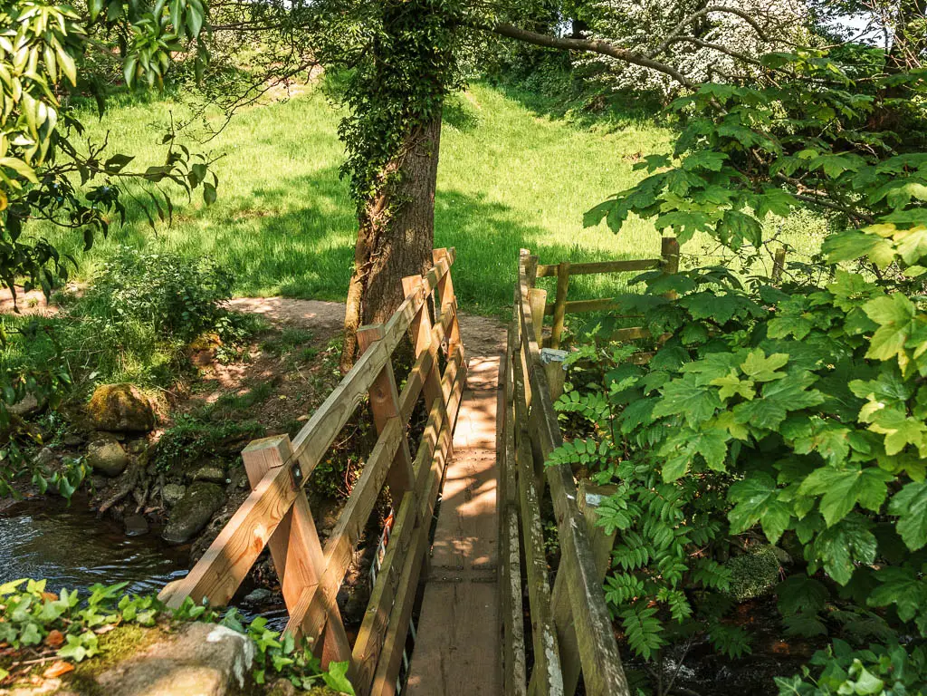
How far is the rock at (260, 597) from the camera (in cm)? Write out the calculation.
Opposite edges: (241, 598), (277, 596)
True span ≈ 32.2 cm
Span in pixels = √((277 − 241)² + (598 − 596)²) = 36 px
Focal length ≈ 670 px
Distance = focal length × true span / span in pixels = 670 × 32.2 / 36 = 599.3 cm
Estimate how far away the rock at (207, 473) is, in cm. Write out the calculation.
Opposite edges: (192, 473), (226, 477)
True span ≈ 38.2 cm
Span in pixels = √((226 − 192)² + (477 − 473)²) = 34 px
Distance = focal length × true span / span in pixels = 670 × 38.2 / 34 = 752.8 cm
